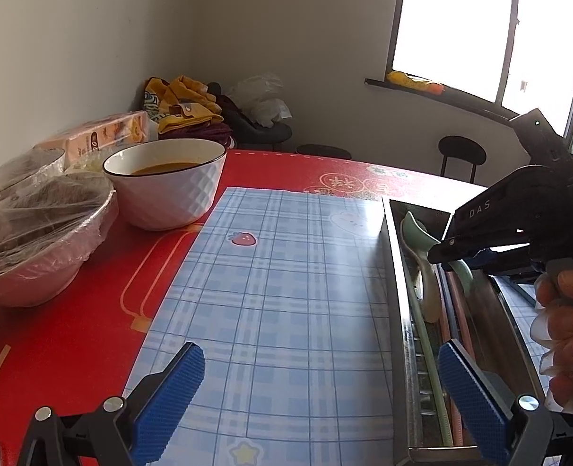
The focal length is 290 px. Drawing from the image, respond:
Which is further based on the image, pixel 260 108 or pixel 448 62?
pixel 448 62

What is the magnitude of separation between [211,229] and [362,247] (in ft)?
0.535

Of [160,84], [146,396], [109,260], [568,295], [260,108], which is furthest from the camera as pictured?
[260,108]

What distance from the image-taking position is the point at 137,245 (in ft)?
0.902

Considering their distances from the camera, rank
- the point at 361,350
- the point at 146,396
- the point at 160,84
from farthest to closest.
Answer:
the point at 160,84, the point at 361,350, the point at 146,396

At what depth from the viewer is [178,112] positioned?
2.334ft

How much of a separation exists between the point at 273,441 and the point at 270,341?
2.81 inches

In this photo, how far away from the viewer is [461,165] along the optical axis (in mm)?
1201

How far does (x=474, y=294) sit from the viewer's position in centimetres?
21.7

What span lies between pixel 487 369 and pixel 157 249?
310 mm

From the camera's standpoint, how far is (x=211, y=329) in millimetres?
194

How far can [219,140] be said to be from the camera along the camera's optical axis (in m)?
0.748

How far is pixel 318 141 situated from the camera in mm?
1243

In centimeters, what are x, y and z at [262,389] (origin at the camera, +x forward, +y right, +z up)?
(15.5, -1.6, -9.2)

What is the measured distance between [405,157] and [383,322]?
4.001 ft

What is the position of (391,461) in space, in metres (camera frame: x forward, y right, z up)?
(0.113, 0.053, -0.122)

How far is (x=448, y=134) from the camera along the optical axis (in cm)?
117.5

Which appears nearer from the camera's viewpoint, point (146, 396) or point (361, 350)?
point (146, 396)

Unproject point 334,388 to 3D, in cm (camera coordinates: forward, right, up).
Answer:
(15.7, 2.8, -9.4)

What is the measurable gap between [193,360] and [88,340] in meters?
0.137

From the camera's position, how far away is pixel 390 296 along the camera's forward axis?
0.718 ft

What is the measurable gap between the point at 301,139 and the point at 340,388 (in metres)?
1.199

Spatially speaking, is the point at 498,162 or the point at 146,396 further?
the point at 498,162
